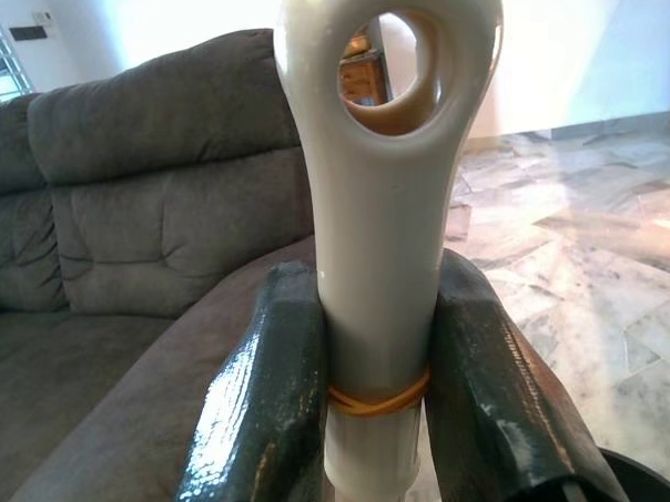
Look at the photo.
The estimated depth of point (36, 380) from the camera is 0.85 metres.
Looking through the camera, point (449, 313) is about 0.07 metres away.
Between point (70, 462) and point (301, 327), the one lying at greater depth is point (70, 462).
